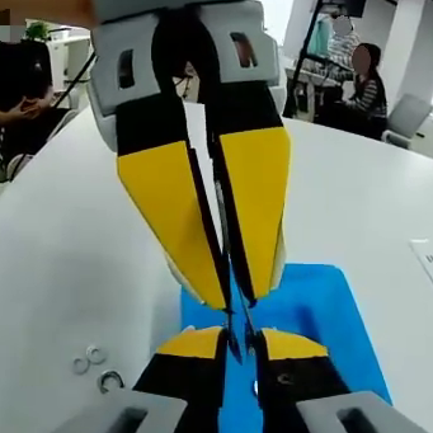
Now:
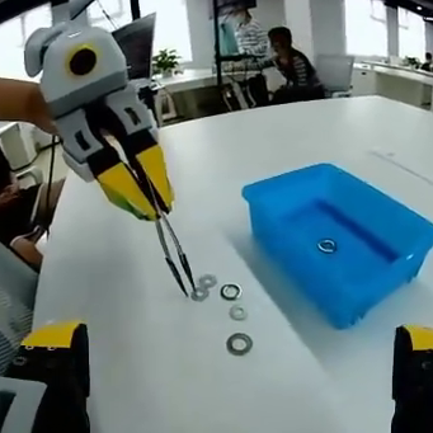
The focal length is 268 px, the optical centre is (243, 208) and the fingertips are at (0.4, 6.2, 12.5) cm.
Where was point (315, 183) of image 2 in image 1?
[314, 284]
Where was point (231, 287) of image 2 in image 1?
[116, 379]
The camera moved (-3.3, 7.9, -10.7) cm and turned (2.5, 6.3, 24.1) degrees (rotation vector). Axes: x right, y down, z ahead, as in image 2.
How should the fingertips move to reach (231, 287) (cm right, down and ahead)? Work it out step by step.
Match in image 1: (116, 379)
Lens distortion: too large to triangulate
Estimated depth ≈ 23.1 cm
Right of the camera ≈ -1.1 cm
Down from the camera ≈ 7.0 cm
Offset = (right, down, depth) − fingertips = (-1.1, 7.0, 23.1) − (0.4, 6.2, 12.5) = (-1.5, 0.8, 10.6) cm
If I closed now, would that point be between the fingertips? no
